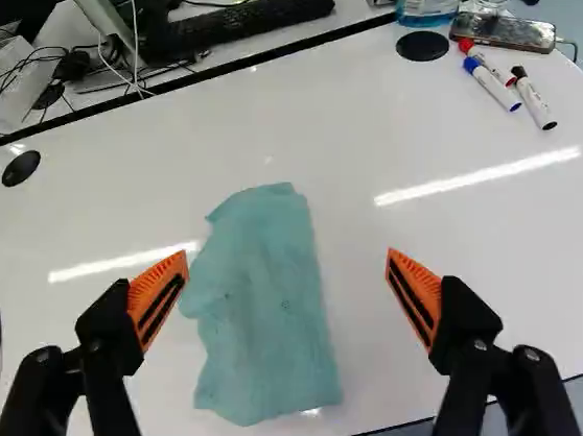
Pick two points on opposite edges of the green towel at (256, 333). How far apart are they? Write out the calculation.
True size ≈ 24.9 cm
Edge pixels: (232, 196), (271, 417)
Apparent size = √((271 − 232)² + (417 − 196)²) = 224 px
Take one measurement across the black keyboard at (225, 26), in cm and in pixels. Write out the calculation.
True size ≈ 43.3 cm
Edge pixels: (145, 45), (334, 2)
Apparent size = √((334 − 145)² + (45 − 2)²) = 194 px
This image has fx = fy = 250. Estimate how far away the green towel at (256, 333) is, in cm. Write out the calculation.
Distance from the camera = focal length × true size ÷ apparent size = 250 × 24.9 ÷ 224 = 27.8 cm
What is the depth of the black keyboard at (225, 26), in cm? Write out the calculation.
Distance from the camera = focal length × true size ÷ apparent size = 250 × 43.3 ÷ 194 = 55.8 cm
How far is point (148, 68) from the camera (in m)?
0.566
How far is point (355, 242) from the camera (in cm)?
31.3
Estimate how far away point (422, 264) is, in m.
0.287
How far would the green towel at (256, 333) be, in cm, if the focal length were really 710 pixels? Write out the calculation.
Distance from the camera = focal length × true size ÷ apparent size = 710 × 24.9 ÷ 224 = 78.9 cm
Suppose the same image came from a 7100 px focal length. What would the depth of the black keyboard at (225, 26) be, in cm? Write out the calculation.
Distance from the camera = focal length × true size ÷ apparent size = 7100 × 43.3 ÷ 194 = 1584.7 cm
